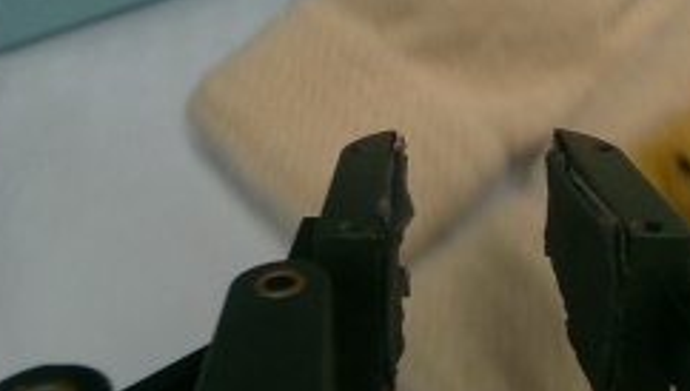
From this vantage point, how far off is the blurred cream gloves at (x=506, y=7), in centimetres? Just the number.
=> 15.8
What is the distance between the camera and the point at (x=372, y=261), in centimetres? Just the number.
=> 7.5
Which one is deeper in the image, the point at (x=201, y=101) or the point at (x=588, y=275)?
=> point at (x=201, y=101)
